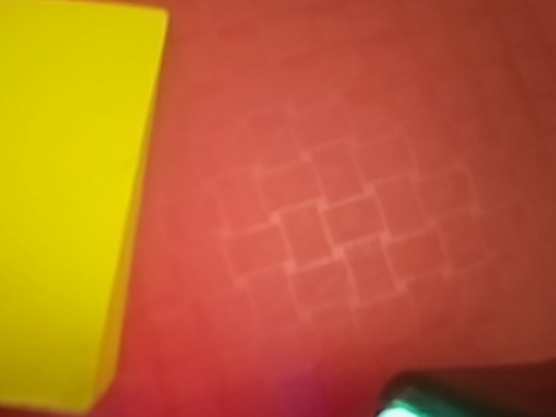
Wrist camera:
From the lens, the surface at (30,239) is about 7.8 centimeters away.
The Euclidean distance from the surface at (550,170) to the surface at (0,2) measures 11.3 centimeters.
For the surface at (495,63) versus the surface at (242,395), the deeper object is the surface at (495,63).
